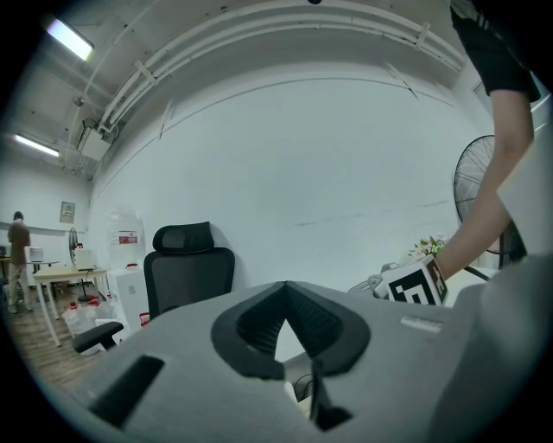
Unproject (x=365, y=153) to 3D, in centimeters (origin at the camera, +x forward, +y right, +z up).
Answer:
(58.7, 46.5, 35.8)

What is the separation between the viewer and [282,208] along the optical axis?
0.627 m

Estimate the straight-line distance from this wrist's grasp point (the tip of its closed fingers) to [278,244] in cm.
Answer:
50.6

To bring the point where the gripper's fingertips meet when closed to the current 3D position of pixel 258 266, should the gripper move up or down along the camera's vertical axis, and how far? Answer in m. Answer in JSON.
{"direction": "down", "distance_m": 0.179}

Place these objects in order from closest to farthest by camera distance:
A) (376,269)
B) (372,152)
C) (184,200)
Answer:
(376,269)
(372,152)
(184,200)

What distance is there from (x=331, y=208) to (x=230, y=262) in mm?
549

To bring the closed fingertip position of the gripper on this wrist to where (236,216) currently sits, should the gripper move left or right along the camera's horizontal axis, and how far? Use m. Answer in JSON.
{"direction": "left", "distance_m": 0.232}

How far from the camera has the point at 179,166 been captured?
789 millimetres

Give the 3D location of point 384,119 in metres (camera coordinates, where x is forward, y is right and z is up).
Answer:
(0.582, 0.691, 0.654)

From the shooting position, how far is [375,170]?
569 mm

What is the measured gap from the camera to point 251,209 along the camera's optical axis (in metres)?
0.653

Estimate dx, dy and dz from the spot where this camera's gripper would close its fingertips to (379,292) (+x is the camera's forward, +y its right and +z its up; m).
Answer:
(0.032, 0.133, -0.049)

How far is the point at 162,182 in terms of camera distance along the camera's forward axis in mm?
809

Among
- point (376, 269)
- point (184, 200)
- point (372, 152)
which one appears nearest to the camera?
point (376, 269)

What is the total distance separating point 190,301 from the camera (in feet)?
1.598

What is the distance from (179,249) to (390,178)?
1175 millimetres

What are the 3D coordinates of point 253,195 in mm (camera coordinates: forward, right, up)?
(660, -132, 123)

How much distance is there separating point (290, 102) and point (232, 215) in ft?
2.728

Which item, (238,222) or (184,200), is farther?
(184,200)

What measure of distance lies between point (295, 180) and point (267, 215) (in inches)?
8.80

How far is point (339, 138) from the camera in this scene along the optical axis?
0.619 metres

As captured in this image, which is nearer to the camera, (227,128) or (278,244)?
(278,244)

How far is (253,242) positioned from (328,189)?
1.475 ft

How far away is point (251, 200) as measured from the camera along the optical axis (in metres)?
0.659

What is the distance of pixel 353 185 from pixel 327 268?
1.380 ft

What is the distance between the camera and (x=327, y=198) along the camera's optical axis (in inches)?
23.50

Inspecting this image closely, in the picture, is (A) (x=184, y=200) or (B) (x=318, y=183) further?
(A) (x=184, y=200)
